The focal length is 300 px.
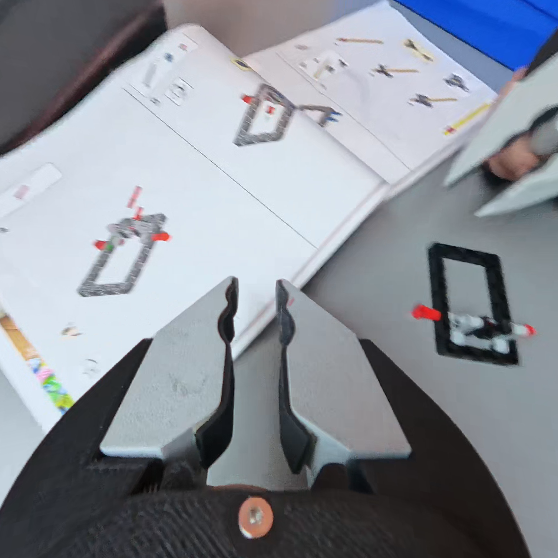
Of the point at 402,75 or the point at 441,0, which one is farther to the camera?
the point at 441,0

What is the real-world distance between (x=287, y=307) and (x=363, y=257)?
13.8cm

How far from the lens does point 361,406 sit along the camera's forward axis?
7.2cm

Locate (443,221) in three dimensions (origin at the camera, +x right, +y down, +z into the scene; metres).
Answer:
(0.135, -0.044, 0.264)

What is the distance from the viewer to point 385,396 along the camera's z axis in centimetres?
7.5

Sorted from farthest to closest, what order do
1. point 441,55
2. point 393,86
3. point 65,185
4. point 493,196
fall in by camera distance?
point 441,55
point 393,86
point 493,196
point 65,185

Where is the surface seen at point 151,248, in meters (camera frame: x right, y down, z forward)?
(-0.083, -0.018, 0.189)

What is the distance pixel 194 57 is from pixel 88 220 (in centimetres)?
13.6

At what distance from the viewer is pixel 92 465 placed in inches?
2.15

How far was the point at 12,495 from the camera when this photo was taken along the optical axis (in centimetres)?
4.9

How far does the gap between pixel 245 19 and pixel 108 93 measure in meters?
0.20

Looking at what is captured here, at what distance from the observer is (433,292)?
0.23 meters

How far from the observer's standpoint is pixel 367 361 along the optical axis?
8.6cm

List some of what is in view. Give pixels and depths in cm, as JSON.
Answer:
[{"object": "instruction booklet", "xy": [172, 169], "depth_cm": 20.4}]

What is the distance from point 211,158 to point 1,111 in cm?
13.7

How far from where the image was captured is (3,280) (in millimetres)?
168

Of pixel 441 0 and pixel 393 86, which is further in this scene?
pixel 441 0

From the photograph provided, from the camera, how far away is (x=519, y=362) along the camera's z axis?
0.21 metres
